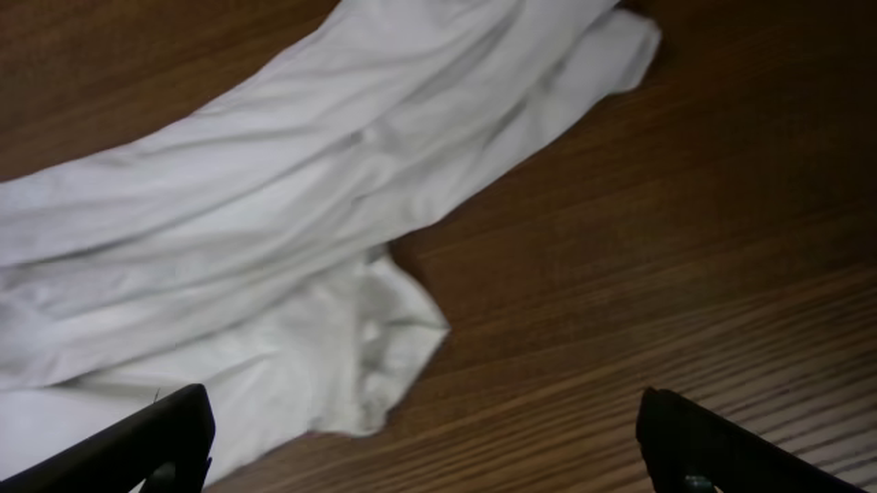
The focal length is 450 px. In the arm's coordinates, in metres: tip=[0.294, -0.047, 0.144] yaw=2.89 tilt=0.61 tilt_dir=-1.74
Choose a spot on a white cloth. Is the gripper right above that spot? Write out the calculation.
White cloth: at (199, 269)
Going straight down, the gripper lands at: (451, 356)
Gap right in the picture ≈ -0.152 m
Gap up in the picture ≈ 0.050 m
Picture right, in the arm's axes = (cos(yaw), sin(yaw)) = (cos(2.89), sin(2.89)) = (-0.969, 0.249)
Picture up, in the arm's axes = (-sin(yaw), cos(yaw)) = (-0.249, -0.969)
Move = gap right × picture right + gap up × picture up = -0.152 × (-0.969, 0.249) + 0.050 × (-0.249, -0.969) = (0.135, -0.086) m
Target = tip + move = (0.294, -0.047) + (0.135, -0.086) = (0.429, -0.133) m
Length of the move = √(0.135² + (-0.086)²) = 0.160 m
Lined up (within 0.02 m)? 0.160 ≥ 0.02, so no
